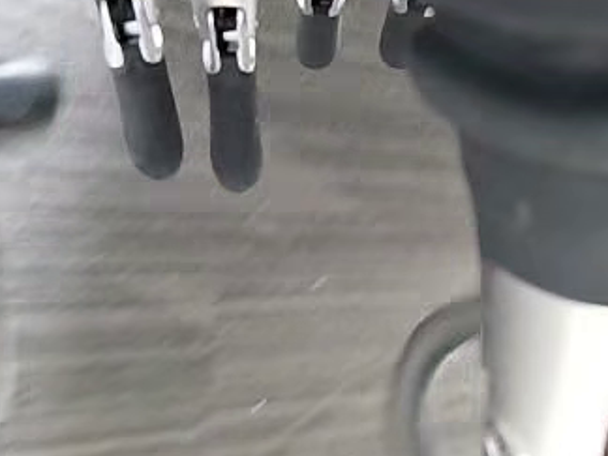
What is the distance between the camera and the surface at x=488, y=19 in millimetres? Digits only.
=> 62
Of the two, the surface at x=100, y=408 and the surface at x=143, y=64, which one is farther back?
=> surface at x=100, y=408
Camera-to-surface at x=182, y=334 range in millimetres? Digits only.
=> 702
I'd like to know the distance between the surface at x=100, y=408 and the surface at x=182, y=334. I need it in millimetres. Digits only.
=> 117
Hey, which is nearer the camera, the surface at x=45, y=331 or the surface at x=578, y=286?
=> surface at x=578, y=286
